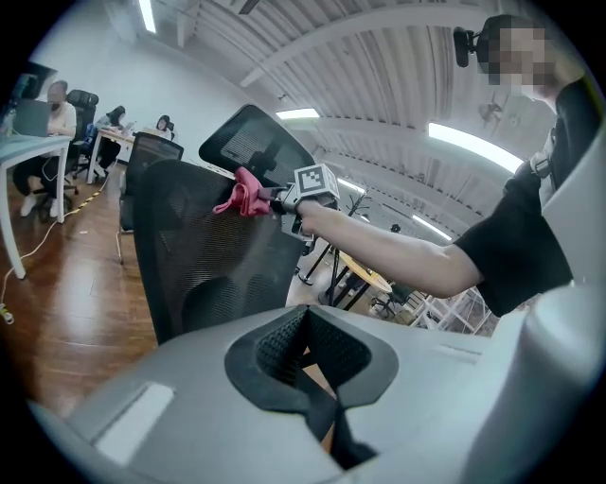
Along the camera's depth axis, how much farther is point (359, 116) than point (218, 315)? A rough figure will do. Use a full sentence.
The extra depth of point (359, 116) over point (218, 315) is 6 ft.

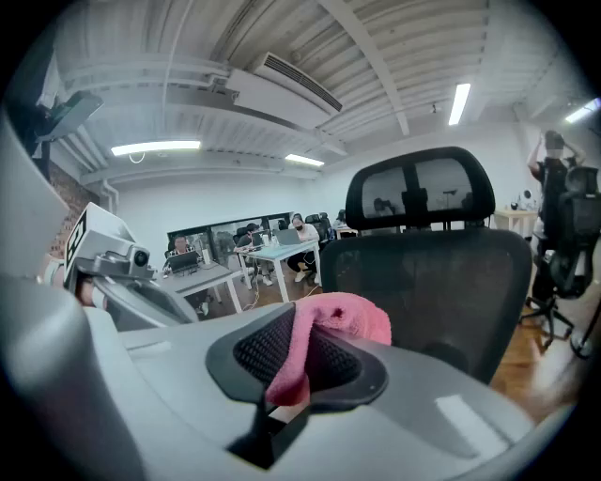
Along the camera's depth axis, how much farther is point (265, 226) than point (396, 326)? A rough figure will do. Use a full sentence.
The extra depth of point (265, 226) over point (396, 326) is 12 ft.

